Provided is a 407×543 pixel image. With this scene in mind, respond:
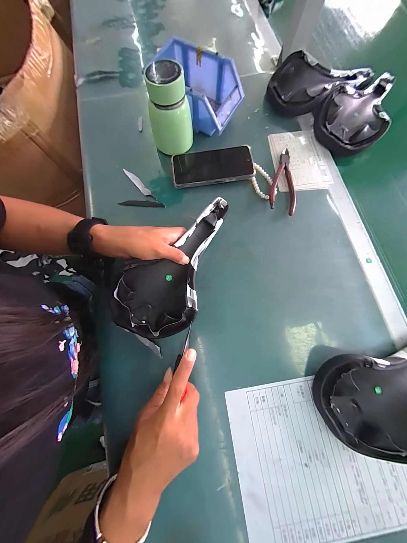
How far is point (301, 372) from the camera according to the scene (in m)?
0.294

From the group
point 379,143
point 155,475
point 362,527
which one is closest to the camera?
point 155,475

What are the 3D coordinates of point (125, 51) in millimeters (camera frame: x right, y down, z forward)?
(-203, -573, 460)

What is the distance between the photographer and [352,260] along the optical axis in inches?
13.33

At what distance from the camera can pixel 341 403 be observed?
0.872 ft

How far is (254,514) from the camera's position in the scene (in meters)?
0.251

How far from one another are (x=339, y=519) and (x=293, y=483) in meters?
0.077

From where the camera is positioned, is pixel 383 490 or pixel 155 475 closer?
pixel 155 475

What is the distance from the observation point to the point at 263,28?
0.511 m

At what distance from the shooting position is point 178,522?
25.7cm

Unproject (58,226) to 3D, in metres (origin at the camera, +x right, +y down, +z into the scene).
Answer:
(-0.200, -0.062, 0.244)

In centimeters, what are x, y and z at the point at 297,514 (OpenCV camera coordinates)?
(13.6, 35.0, 25.5)

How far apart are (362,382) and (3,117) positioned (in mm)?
800

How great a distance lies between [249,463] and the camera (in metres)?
0.269

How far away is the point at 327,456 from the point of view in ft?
0.888

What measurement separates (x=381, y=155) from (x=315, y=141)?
568 millimetres

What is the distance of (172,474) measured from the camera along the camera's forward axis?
195 mm

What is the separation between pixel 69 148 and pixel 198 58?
1.266 ft

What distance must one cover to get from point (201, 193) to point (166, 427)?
37.8 cm

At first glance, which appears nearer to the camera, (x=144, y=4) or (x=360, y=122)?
(x=360, y=122)

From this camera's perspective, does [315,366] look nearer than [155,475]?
No

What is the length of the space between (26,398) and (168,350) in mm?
189

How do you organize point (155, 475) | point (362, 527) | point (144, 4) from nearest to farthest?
point (155, 475) → point (362, 527) → point (144, 4)
